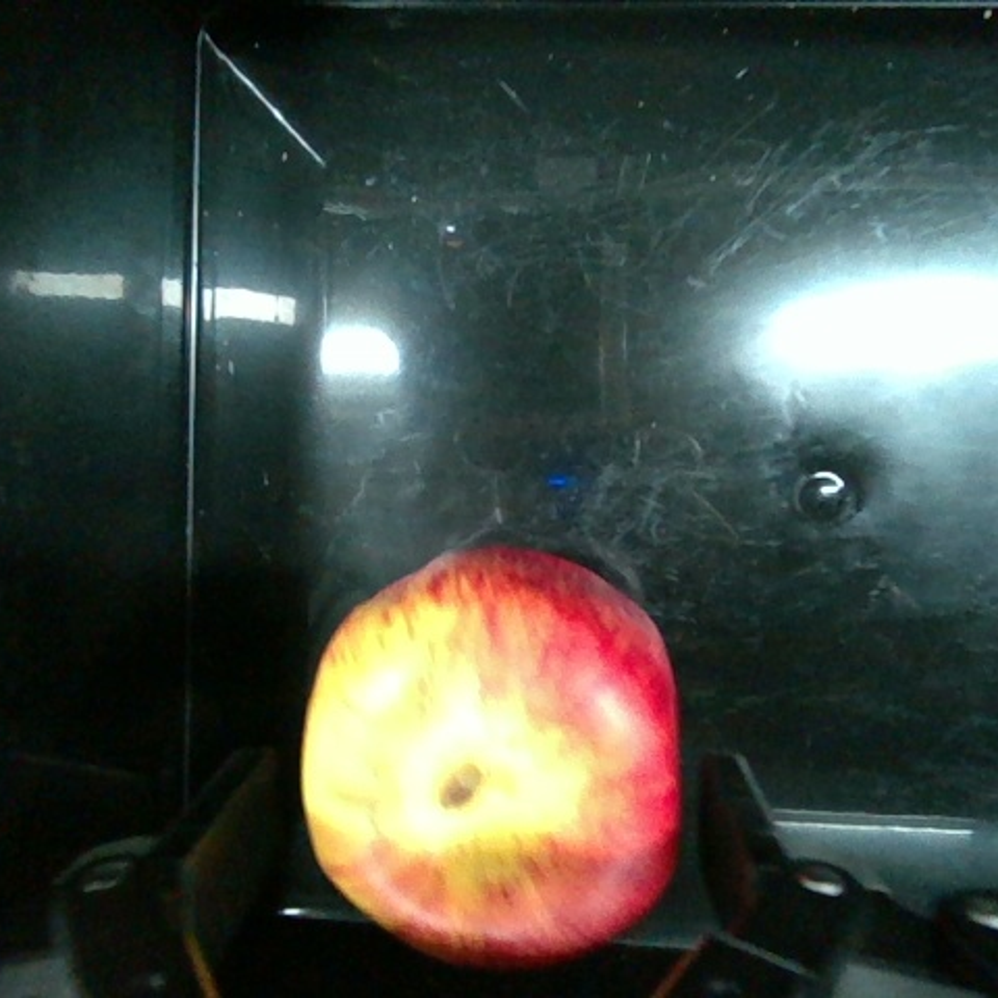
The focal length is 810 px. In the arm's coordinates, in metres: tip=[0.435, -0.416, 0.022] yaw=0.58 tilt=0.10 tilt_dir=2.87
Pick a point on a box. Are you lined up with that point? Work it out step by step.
Box: at (907, 520)
Spot straight below the gripper: (488, 812)
Offset right in the image ~ 0.093 m
Offset up in the image ~ 0.058 m
Image right, in the arm's axes = (cos(yaw), sin(yaw)) = (cos(0.58), sin(0.58)) = (0.836, 0.548)
Image up, in the arm's axes = (-sin(yaw), cos(yaw)) = (-0.548, 0.836)
Move = offset right * image right + offset up * image up = 0.093 * (0.836, 0.548) + 0.058 * (-0.548, 0.836) = (0.046, 0.099) m
New position = tip + move = (0.435, -0.416) + (0.046, 0.099) = (0.481, -0.317) m
Length of the move = sqrt(0.046**2 + 0.099**2) = 0.109 m
Lined up (within 0.02 m)? 0.109 >= 0.02, so no
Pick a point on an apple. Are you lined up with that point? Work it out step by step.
Apple: at (491, 751)
Spot straight below the gripper: (488, 812)
Offset right in the image ~ 0.007 m
Offset up in the image ~ 0.027 m
Image right, in the arm's axes = (cos(yaw), sin(yaw)) = (cos(0.58), sin(0.58)) = (0.836, 0.548)
Image up, in the arm's axes = (-sin(yaw), cos(yaw)) = (-0.548, 0.836)
Move = offset right * image right + offset up * image up = 0.007 * (0.836, 0.548) + 0.027 * (-0.548, 0.836) = (-0.009, 0.026) m
New position = tip + move = (0.435, -0.416) + (-0.009, 0.026) = (0.426, -0.390) m
Length of the move = sqrt((-0.009)**2 + 0.026**2) = 0.028 m
Lined up (within 0.02 m)? 0.028 >= 0.02, so no
